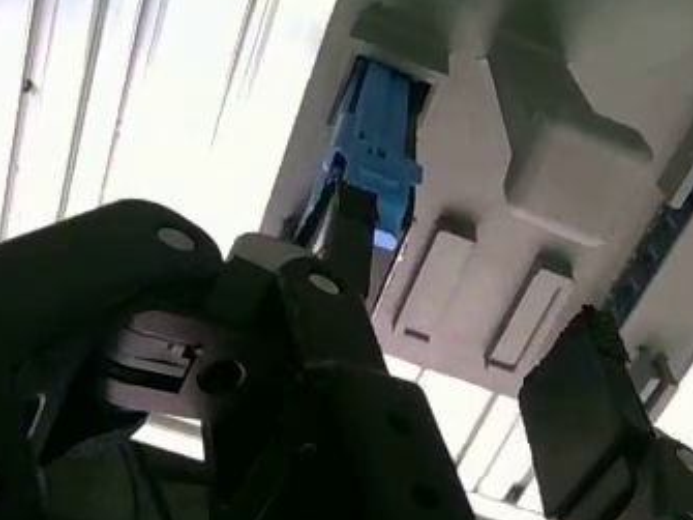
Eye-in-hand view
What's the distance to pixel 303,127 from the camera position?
It's about 35.1 centimeters away.
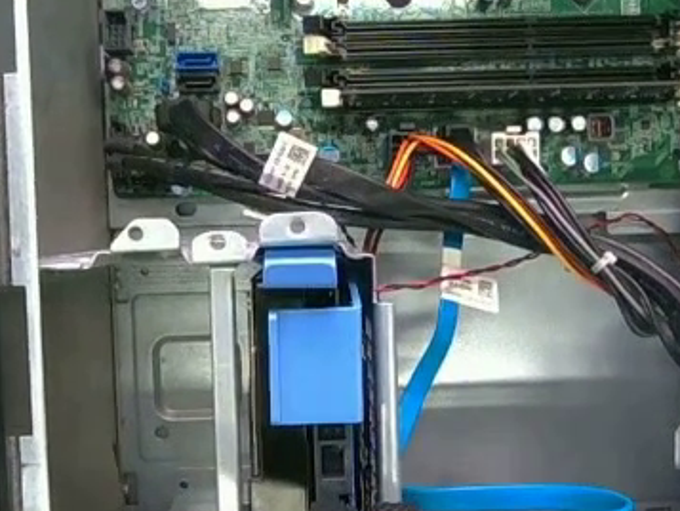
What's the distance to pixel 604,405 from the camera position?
It's about 33.7 centimeters away.
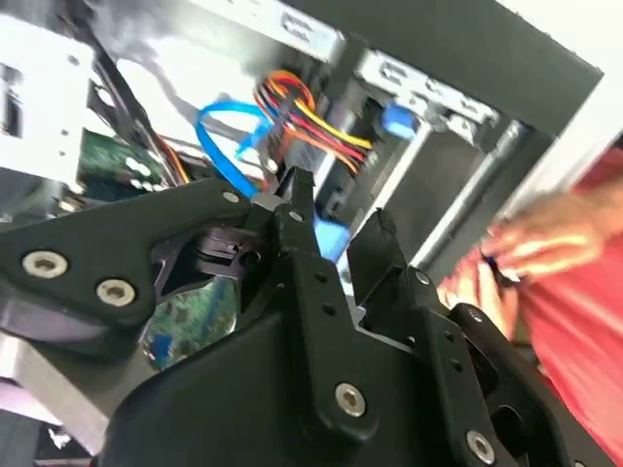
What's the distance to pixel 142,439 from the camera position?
It's about 5.1 centimeters away.
